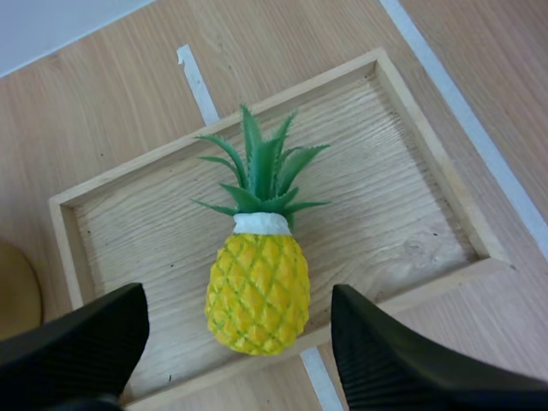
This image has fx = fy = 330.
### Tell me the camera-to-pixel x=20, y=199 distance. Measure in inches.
10.7

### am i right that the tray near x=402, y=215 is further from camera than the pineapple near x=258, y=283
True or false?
true

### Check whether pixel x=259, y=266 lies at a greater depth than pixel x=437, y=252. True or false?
false

